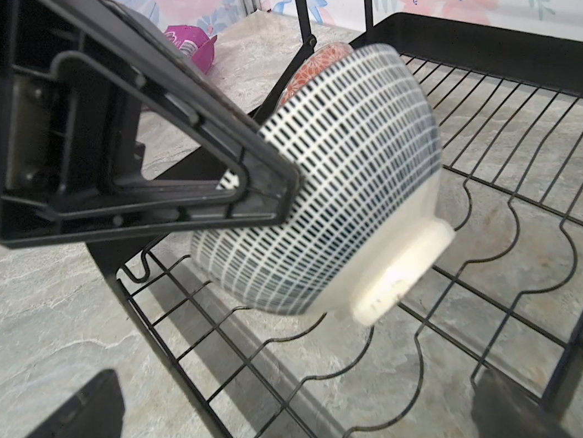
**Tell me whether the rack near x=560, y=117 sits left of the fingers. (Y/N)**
N

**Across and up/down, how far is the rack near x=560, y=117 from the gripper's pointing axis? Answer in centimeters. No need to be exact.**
right 26 cm, then down 3 cm

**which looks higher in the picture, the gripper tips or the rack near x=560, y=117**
the rack near x=560, y=117

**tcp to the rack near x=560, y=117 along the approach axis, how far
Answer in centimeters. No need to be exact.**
approximately 30 cm

